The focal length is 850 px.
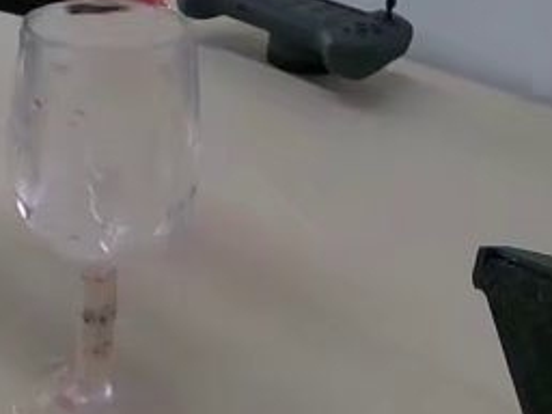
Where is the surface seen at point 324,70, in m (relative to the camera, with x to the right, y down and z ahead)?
(0.039, -0.115, 0.734)

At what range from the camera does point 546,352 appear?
0.316ft

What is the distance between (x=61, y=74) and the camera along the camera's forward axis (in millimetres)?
275

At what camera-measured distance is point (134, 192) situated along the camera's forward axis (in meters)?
0.29

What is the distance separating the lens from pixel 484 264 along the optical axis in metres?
0.11

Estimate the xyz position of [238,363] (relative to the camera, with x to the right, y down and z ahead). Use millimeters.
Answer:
(-18, 72, 395)

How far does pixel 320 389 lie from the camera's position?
0.39m

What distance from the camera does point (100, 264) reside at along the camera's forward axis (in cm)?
31.1

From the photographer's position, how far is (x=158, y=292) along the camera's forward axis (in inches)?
17.04

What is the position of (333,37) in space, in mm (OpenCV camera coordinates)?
(42, -130, 672)

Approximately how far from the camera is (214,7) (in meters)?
0.74

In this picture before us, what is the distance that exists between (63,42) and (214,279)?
8.00 inches

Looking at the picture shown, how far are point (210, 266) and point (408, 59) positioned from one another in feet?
1.37

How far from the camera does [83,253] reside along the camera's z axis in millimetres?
301
